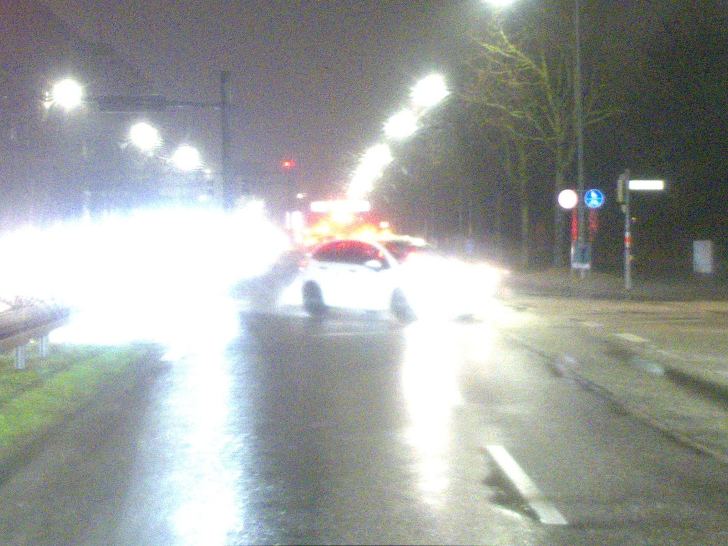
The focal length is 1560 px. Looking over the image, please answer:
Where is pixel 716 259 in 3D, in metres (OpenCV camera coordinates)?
(12.08, -0.46, 53.53)

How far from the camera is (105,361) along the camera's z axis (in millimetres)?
16146

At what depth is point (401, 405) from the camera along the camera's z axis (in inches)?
578

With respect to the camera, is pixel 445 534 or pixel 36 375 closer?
pixel 445 534

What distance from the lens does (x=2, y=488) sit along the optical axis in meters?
9.25

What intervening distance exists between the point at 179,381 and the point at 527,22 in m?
42.0

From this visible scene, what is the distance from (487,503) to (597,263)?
4413 cm

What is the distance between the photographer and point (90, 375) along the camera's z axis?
14731 millimetres

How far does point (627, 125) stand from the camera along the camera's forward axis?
5257 cm

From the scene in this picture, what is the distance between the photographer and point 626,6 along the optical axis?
56.5m

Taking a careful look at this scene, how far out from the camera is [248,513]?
29.1ft

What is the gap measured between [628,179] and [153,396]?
39466 millimetres

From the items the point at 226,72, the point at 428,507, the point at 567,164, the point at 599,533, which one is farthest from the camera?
the point at 567,164

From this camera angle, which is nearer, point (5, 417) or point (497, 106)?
point (5, 417)

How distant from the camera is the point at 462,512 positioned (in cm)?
892

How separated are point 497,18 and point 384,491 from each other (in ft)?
166

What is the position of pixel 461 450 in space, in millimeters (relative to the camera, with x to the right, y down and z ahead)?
(718, 1292, 11464)

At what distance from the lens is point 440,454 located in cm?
1124

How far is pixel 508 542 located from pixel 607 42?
52.5 meters

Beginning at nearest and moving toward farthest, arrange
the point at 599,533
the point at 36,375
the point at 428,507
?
the point at 599,533
the point at 428,507
the point at 36,375

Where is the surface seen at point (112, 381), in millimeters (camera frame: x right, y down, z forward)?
(-2373, 1017, 14664)

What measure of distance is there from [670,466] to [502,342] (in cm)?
1131

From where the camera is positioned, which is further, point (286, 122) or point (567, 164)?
point (567, 164)
